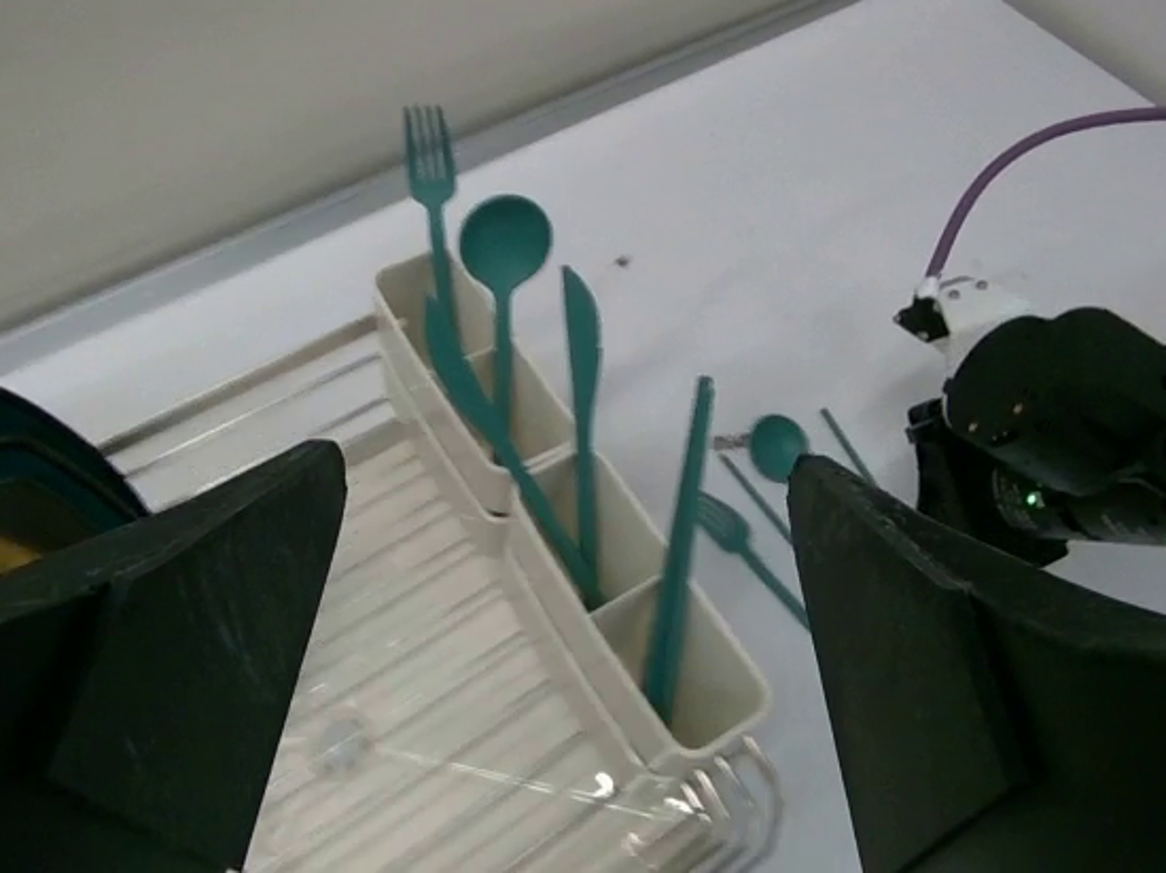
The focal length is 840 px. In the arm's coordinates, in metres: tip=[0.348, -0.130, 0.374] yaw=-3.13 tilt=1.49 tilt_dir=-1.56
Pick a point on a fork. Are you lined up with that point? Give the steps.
Fork: at (429, 147)
Spot straight below the gripper: (562, 777)
Gap right in the image ≈ -0.070 m
Gap up in the image ≈ 0.239 m
Image right, in the arm's axes = (cos(yaw), sin(yaw)) = (cos(-3.13), sin(-3.13)) = (-1.000, -0.012)
Image up, in the arm's axes = (-sin(yaw), cos(yaw)) = (0.012, -1.000)
Move = gap right × image right + gap up × image up = -0.070 × (-1.000, -0.012) + 0.239 × (0.012, -1.000) = (0.073, -0.238) m
Goal = tip + move = (0.348, -0.130) + (0.073, -0.238) = (0.421, -0.368) m
Distance to move = √(0.073² + (-0.238)²) = 0.249 m
Lined up (within 0.02 m)? 0.249 ≥ 0.02, so no
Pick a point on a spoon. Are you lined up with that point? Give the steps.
Spoon: at (507, 236)
Spot straight below the gripper: (562, 777)
Gap right in the image ≈ -0.030 m
Gap up in the image ≈ 0.185 m
Image right, in the arm's axes = (cos(yaw), sin(yaw)) = (cos(-3.13), sin(-3.13)) = (-1.000, -0.012)
Image up, in the arm's axes = (-sin(yaw), cos(yaw)) = (0.012, -1.000)
Move = gap right × image right + gap up × image up = -0.030 × (-1.000, -0.012) + 0.185 × (0.012, -1.000) = (0.032, -0.185) m
Goal = tip + move = (0.348, -0.130) + (0.032, -0.185) = (0.380, -0.315) m
Distance to move = √(0.032² + (-0.185)²) = 0.188 m
Lined up (within 0.02 m)? 0.188 ≥ 0.02, so no
